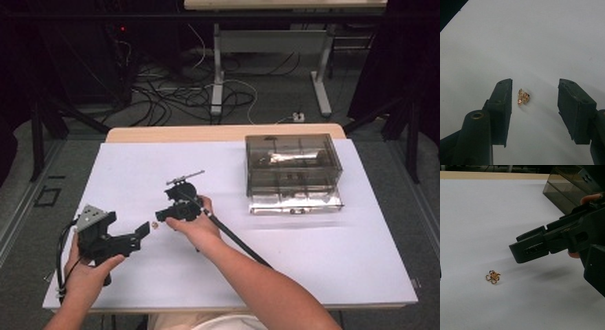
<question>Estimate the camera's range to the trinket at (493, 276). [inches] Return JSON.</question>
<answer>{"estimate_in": 7.9}</answer>
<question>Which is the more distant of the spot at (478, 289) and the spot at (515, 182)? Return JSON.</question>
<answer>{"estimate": "spot at (515, 182)"}</answer>
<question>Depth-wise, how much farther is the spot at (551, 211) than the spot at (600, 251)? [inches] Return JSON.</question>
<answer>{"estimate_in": 11.1}</answer>
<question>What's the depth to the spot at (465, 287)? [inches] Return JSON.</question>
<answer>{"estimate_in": 7.0}</answer>
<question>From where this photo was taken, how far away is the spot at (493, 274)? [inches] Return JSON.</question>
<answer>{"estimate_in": 8.0}</answer>
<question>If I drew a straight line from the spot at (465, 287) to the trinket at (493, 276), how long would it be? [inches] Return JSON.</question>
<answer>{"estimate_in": 1.5}</answer>
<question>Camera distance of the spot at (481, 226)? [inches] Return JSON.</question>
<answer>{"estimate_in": 10.3}</answer>
